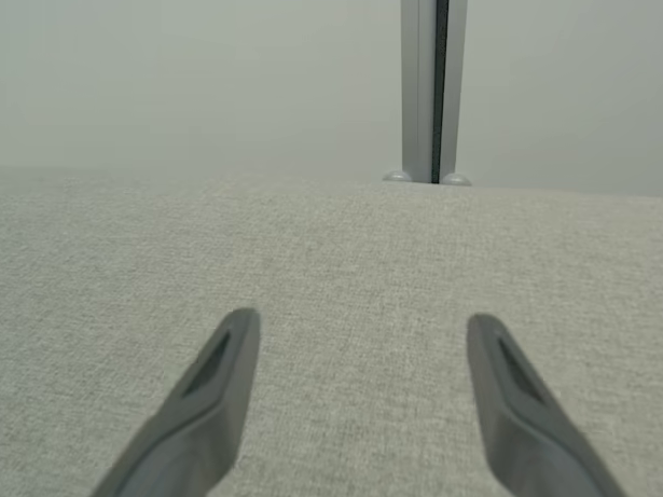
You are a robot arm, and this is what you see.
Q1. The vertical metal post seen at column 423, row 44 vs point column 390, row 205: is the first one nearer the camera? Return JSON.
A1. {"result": false}

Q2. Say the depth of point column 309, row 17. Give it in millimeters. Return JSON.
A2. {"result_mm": 591}

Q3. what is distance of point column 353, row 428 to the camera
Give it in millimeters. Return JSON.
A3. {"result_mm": 165}

